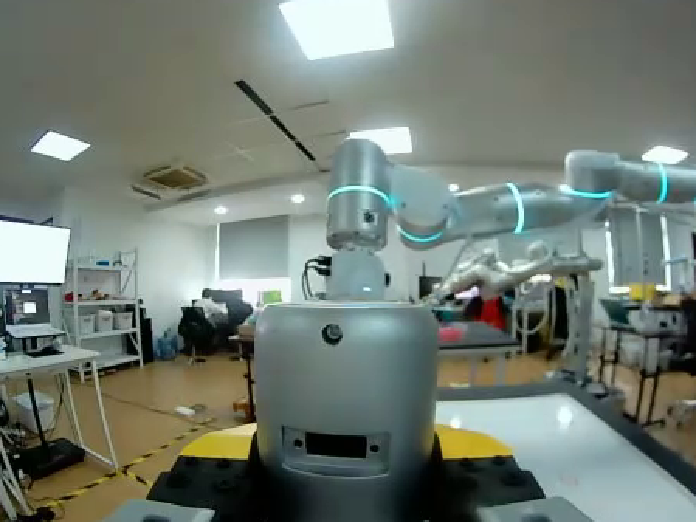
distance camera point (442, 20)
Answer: Close to 159 centimetres.
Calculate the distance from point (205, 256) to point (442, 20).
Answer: Roughly 569 centimetres in a straight line.
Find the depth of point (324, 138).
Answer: Looks like 330 centimetres.
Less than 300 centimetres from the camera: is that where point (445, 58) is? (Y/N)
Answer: Y
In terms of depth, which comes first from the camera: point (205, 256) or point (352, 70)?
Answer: It looks like point (352, 70) is nearer.
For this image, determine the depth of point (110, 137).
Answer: Its depth is about 249 centimetres.
